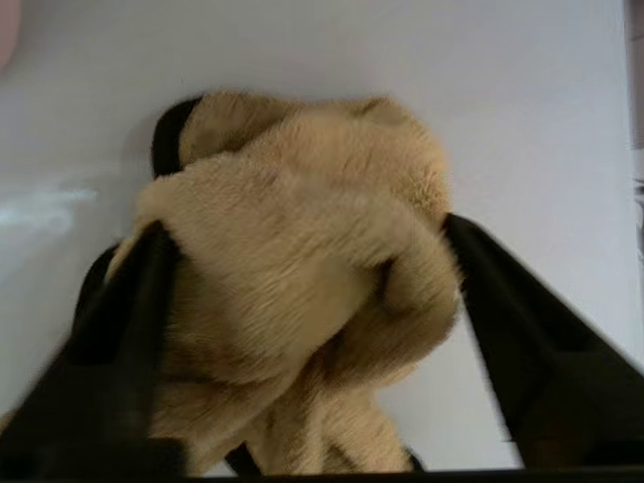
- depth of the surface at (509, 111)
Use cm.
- About 20.2 cm.
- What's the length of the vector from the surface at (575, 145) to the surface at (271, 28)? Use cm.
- Approximately 15.5 cm.
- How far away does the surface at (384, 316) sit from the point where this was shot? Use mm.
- Somewhere near 113 mm.
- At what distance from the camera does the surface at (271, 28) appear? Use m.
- Maybe 0.159 m.
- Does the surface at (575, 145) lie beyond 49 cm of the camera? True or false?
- False
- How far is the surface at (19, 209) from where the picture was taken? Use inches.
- Around 5.1 in.
